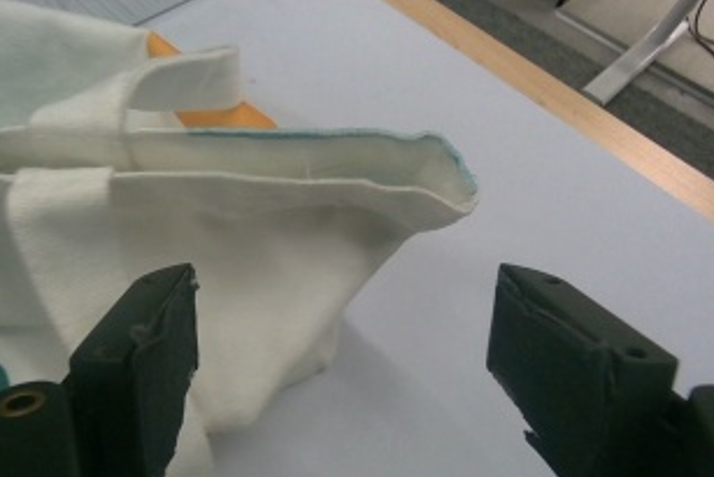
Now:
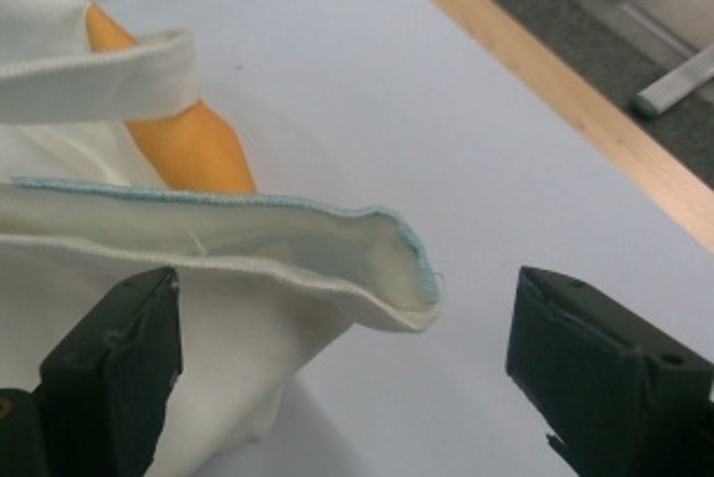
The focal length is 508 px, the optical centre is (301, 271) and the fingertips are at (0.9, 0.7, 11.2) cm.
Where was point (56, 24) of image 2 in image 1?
[121, 49]
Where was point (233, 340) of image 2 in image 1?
[318, 257]
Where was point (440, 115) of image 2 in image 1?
[428, 102]
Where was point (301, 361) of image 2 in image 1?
[366, 276]
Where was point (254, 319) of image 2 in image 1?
[333, 238]
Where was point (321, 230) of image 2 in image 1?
[384, 157]
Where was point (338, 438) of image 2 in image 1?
[389, 362]
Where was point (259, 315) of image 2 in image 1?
[336, 234]
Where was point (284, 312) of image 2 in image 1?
[356, 231]
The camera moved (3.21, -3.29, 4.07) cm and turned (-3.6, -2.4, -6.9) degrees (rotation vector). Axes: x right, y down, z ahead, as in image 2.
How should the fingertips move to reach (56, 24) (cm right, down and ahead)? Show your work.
Same point in image 1: (121, 49)
Lens distortion: small
With the camera's turn undone = (121, 49) rotated by (3.6, 2.4, 6.9) degrees = (170, -6)
Parallax in x = 170 − 56 = 114 px
Pixels from centre = 170 − 301 = -131 px
Depth = (focal length × move right − pixels from centre × move ahead) / parallax = (508 × 3.21 − (-131) × 4.07) / 114 = (1630.68 − (-533.17)) / 114 = 2163.85 / 114 = 19.0 cm
Right of the camera = (x − centre x) × depth / focal length = (56 − 301) × 19.0 / 508 = -9.2 cm
Down from the camera = (y − centre y) × depth / focal length = (24 − 271) × 19.0 / 508 = -9.2 cm
From the fingertips = (right, down, depth) − fingertips = (-9.2, -9.2, 19.0) − (0.9, 0.7, 11.2) = (-10.1, -9.9, 7.8) cm
Between the fingers? no
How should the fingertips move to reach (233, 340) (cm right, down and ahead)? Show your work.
Same point in image 1: (318, 257)
Lens distortion: small
With the camera's turn undone = (318, 257) rotated by (3.6, 2.4, 6.9) degrees = (343, 228)
Parallax in y = 228 − 340 = -112 px
Pixels from centre = 228 − 271 = -43 px
Depth = (focal length × move down − pixels from centre × move ahead) / parallax = (508 × (-3.29) − (-43) × 4.07) / (-112) = (-1671.32 − (-175.01)) / (-112) = -1496.31 / (-112) = 13.4 cm
Right of the camera = (x − centre x) × depth / focal length = (233 − 301) × 13.4 / 508 = -1.8 cm
Down from the camera = (y − centre y) × depth / focal length = (340 − 271) × 13.4 / 508 = 1.8 cm
From the fingertips = (right, down, depth) − fingertips = (-1.8, 1.8, 13.4) − (0.9, 0.7, 11.2) = (-2.7, 1.1, 2.2) cm
Between the fingers? no
